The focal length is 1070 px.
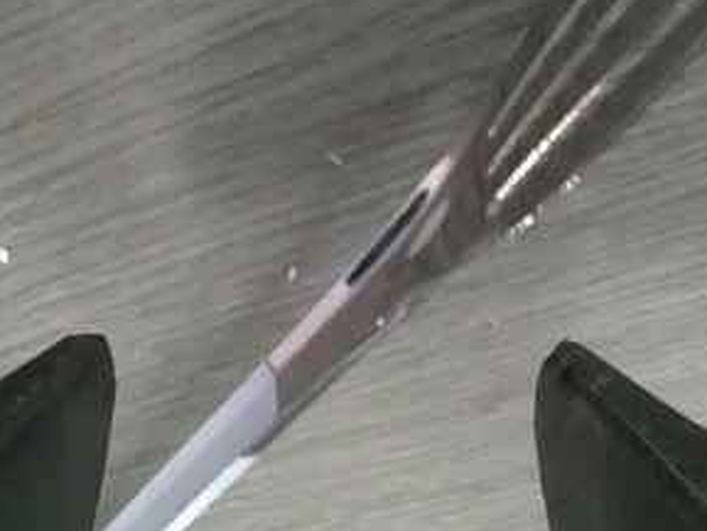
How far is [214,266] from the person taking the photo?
177 millimetres

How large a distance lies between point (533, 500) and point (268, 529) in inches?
2.09

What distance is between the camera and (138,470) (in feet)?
0.68

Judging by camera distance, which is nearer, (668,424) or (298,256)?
(668,424)

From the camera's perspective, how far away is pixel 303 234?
0.17 metres

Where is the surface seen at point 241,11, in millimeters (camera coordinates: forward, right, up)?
(149, -16, 36)

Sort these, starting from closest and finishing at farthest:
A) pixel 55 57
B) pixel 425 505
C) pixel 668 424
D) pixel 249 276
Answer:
pixel 668 424 → pixel 55 57 → pixel 249 276 → pixel 425 505

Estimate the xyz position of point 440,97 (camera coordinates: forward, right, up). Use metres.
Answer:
(0.154, 0.013, 0.024)

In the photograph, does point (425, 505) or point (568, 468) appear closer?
point (568, 468)

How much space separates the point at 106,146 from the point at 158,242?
0.062 feet

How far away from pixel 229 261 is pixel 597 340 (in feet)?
0.20

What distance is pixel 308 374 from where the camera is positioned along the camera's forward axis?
0.19 metres

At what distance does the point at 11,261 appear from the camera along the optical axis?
0.593ft

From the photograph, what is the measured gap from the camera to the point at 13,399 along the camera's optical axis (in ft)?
0.39

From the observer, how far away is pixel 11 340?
0.19m

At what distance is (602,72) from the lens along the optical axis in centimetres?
14.0

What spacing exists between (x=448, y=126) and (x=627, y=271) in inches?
1.50

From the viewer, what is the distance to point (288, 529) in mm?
214

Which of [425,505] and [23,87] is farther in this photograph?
[425,505]

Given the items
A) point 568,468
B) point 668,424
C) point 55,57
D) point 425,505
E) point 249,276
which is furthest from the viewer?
point 425,505

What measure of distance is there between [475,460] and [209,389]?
0.05m

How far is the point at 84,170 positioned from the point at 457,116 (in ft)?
0.20

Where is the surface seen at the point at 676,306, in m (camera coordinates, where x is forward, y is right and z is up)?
(0.172, 0.052, -0.006)
